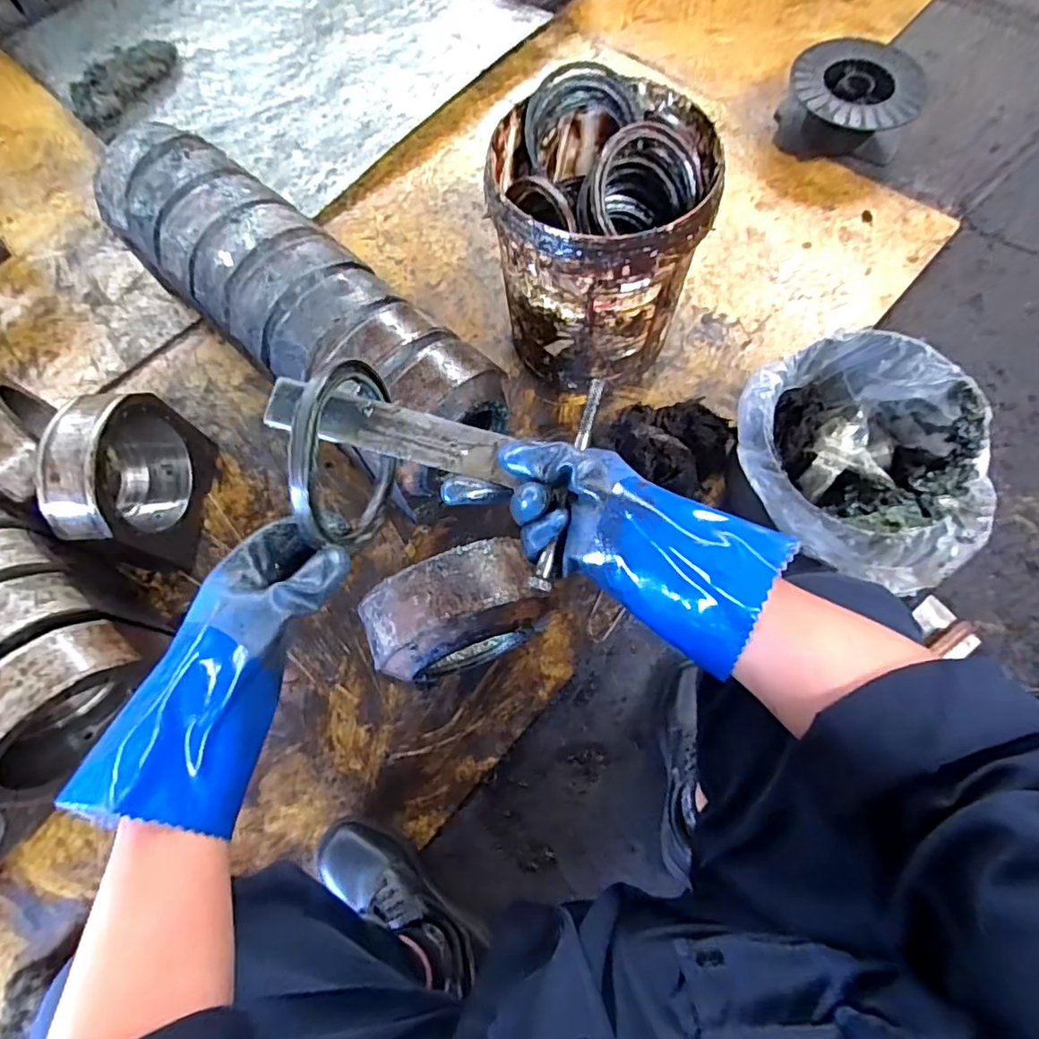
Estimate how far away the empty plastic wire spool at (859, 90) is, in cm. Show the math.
Opposite edges: (780, 103), (923, 103)
True span: about 29.5 cm
Span in the image = 923 - 780 = 143 px
Focal length: about 570 px
Depth = focal length * true span / span in the image = 570 * 29.5 / 143 = 117.6 cm
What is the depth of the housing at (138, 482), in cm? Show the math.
Opposite edges: (36, 475), (215, 475)
True span: about 27.6 cm
Span in the image = 215 - 36 = 179 px
Depth = focal length * true span / span in the image = 570 * 27.6 / 179 = 87.9 cm
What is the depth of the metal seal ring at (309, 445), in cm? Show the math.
Opposite edges: (343, 360), (343, 548)
True span: about 15.5 cm
Span in the image = 548 - 360 = 188 px
Depth = focal length * true span / span in the image = 570 * 15.5 / 188 = 47.0 cm
